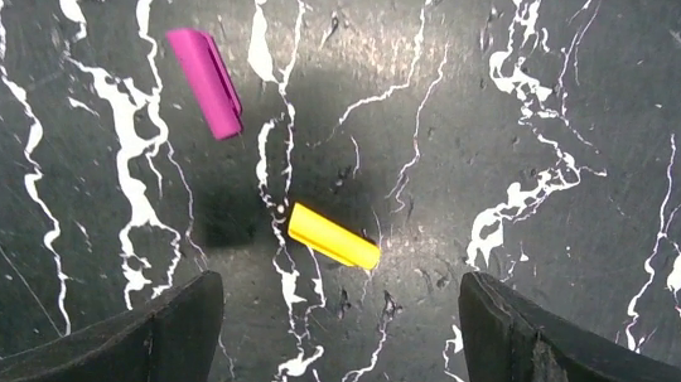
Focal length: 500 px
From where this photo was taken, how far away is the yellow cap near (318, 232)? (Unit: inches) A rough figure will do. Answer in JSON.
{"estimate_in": 8}
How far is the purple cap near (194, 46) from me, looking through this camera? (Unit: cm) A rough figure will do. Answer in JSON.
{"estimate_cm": 18}
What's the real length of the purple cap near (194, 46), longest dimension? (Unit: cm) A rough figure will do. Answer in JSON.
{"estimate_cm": 4}
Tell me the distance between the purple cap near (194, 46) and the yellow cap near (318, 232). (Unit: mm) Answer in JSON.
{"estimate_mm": 85}
